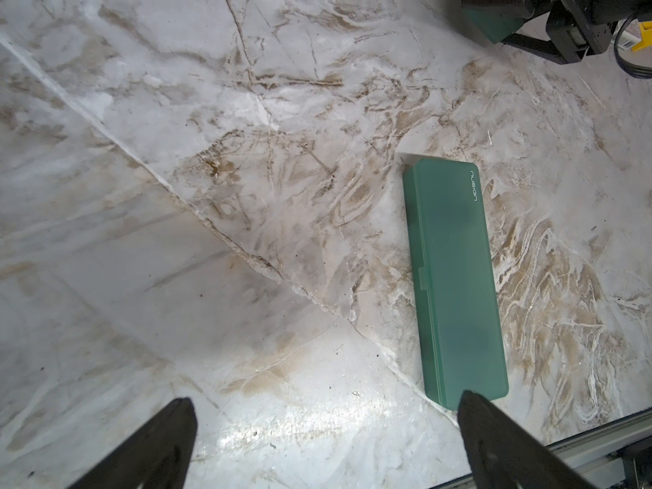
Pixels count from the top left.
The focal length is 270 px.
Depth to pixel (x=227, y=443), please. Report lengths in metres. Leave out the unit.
0.175
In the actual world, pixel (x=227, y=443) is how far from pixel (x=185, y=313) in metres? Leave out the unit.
0.084
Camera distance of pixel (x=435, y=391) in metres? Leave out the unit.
0.215
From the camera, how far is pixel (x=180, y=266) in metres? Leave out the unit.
0.184
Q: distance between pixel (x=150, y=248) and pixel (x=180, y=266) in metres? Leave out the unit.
0.021
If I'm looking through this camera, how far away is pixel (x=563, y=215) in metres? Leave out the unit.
0.331
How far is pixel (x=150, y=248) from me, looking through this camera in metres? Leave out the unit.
0.179
